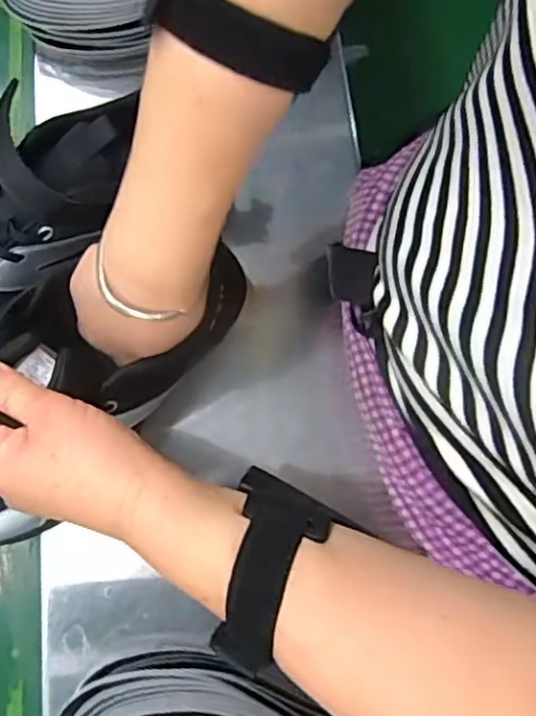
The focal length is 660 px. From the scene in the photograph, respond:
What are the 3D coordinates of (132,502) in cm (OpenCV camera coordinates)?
(-5.9, 5.9, 28.1)

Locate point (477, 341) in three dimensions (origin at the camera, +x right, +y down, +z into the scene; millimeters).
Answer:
(68, -8, 247)

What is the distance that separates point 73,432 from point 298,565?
10.9 centimetres

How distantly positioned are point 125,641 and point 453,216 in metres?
0.308

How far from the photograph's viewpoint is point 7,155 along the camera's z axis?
332 millimetres

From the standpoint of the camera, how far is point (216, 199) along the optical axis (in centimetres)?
27.1

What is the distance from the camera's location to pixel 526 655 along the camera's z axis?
260 mm

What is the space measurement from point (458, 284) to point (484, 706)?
141 millimetres

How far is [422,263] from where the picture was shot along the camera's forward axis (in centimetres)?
28.9

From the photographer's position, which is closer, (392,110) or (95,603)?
(95,603)

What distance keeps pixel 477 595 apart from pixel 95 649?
0.233 meters

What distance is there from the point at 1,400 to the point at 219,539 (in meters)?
0.122

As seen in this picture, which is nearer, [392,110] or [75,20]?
[75,20]

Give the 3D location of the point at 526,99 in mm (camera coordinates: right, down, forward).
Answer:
(77, -82, 217)

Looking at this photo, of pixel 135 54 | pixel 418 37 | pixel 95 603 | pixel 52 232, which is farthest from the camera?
pixel 418 37

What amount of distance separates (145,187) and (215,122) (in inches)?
1.64

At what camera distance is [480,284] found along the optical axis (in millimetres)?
248

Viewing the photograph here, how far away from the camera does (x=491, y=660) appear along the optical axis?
0.849 feet

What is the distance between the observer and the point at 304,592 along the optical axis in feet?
0.891

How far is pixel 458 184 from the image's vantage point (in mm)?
265

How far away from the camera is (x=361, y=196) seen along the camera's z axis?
447 millimetres

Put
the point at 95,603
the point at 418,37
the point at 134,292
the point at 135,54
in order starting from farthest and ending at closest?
the point at 418,37, the point at 135,54, the point at 95,603, the point at 134,292

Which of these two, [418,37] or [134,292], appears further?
[418,37]
